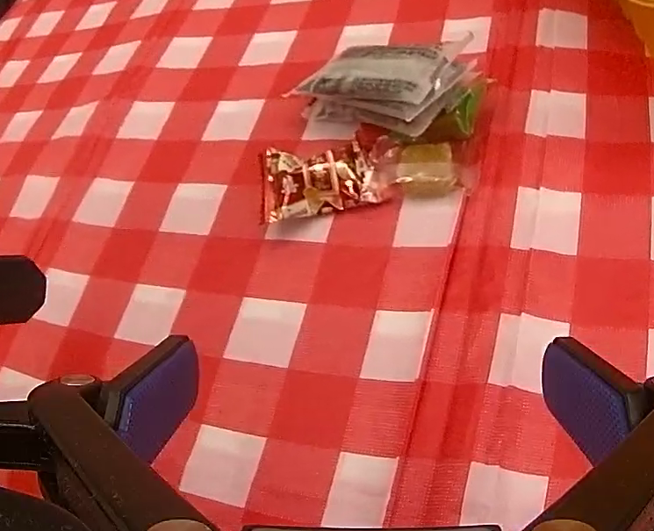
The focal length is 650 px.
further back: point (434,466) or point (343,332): point (343,332)
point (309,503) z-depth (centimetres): 21.5
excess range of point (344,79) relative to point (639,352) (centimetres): 7.3
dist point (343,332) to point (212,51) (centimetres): 20.8
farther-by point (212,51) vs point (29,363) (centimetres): 8.5
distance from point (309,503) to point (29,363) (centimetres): 15.3
